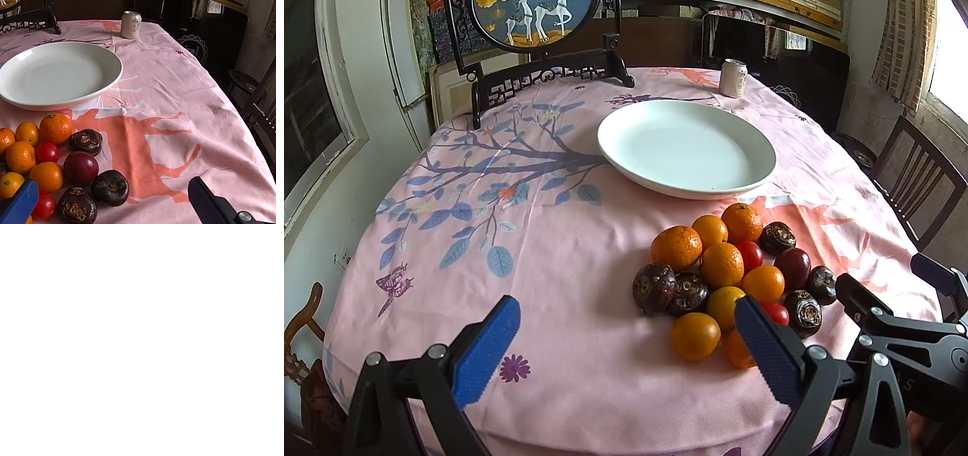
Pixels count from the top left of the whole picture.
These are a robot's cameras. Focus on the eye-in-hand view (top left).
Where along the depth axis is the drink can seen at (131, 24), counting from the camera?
53.4 cm from the camera.
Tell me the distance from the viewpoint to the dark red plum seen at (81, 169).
Approximately 17.3 cm.
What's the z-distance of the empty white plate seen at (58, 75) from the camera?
About 33.8 cm.
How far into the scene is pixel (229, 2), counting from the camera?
I'd say 114.4 cm.
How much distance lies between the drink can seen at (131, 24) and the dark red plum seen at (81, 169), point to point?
Looks like 49.9 cm.
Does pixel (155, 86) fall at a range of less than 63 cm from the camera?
Yes
